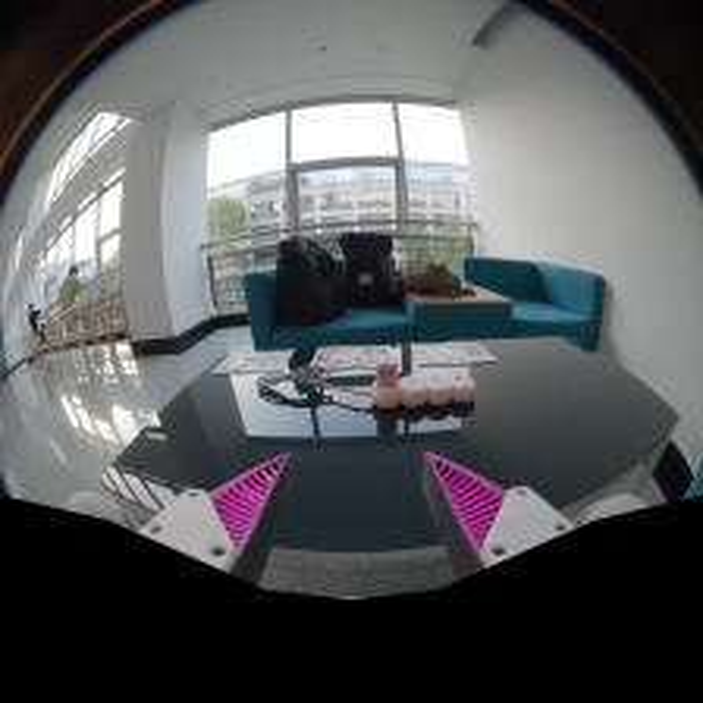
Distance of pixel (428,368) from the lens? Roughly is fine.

I'd estimate 2 feet.

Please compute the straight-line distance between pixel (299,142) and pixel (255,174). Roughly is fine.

2 feet

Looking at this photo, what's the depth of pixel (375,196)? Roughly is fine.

Around 10 feet.

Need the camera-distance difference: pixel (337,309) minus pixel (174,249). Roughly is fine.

-4 feet, approximately.

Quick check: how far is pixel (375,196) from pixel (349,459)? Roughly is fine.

Estimated: 11 feet.

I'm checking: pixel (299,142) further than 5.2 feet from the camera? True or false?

true

